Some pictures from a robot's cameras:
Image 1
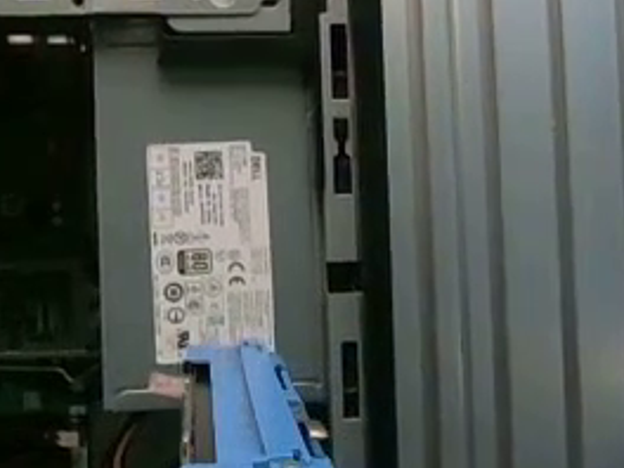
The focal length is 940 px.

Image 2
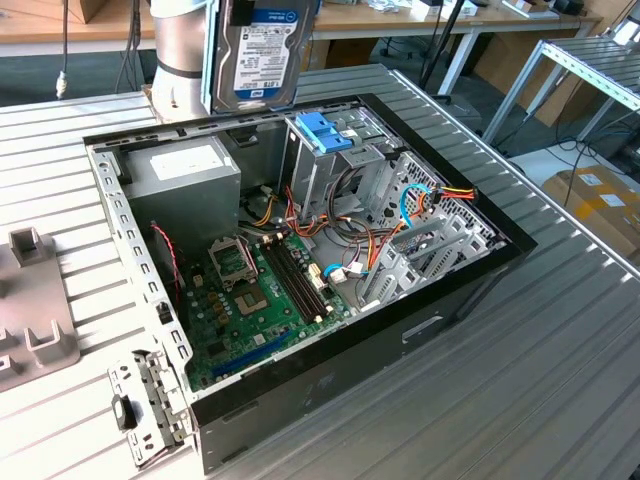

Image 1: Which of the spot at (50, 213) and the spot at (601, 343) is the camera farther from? spot at (601, 343)
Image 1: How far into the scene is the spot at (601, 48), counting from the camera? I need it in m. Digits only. 0.536
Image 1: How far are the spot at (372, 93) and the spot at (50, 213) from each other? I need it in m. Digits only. 0.193
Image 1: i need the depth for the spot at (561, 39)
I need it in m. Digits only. 0.532
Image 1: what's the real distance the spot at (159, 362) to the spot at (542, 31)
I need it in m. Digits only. 0.312
